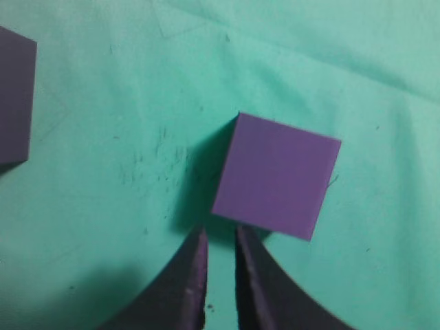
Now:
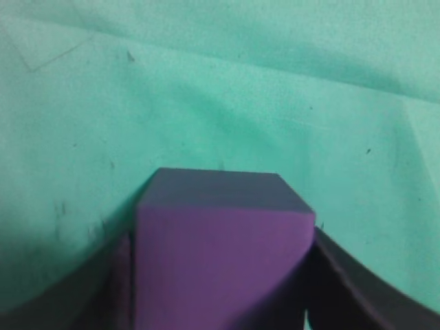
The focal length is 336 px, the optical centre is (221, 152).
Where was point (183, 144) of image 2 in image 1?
[251, 101]
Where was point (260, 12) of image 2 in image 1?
[316, 22]
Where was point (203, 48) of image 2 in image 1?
[275, 39]
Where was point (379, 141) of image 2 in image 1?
[386, 121]
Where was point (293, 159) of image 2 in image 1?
[323, 124]
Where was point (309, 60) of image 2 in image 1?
[344, 57]
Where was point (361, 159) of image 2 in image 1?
[372, 132]
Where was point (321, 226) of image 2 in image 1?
[336, 177]
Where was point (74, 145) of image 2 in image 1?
[181, 90]
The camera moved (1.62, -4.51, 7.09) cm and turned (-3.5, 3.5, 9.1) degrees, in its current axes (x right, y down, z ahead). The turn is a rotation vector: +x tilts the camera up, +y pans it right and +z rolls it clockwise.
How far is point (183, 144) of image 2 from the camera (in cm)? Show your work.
In image 1: (251, 101)
Lens distortion: small
Corrected for the turn = (251, 101) rotated by (3.5, -3.5, -9.1) degrees = (221, 78)
Parallax in y = 78 - 144 = -66 px
Pixels from centre = 78 - 152 = -74 px
Depth = (focal length * move down - pixels from centre * move ahead) / parallax = (336 * (-4.51) - (-74) * 7.09) / (-66) = (-1515.36 - (-524.66)) / (-66) = -990.7 / (-66) = 15.0 cm
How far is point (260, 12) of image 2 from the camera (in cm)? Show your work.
In image 1: (316, 22)
Lens distortion: small
Corrected for the turn = (316, 22) rotated by (3.5, -3.5, -9.1) degrees = (273, -12)
Parallax in y = -12 - 12 = -24 px
Pixels from centre = -12 - 152 = -164 px
Depth = (focal length * move down - pixels from centre * move ahead) / parallax = (336 * (-4.51) - (-164) * 7.09) / (-24) = (-1515.36 - (-1162.76)) / (-24) = -352.6 / (-24) = 14.7 cm
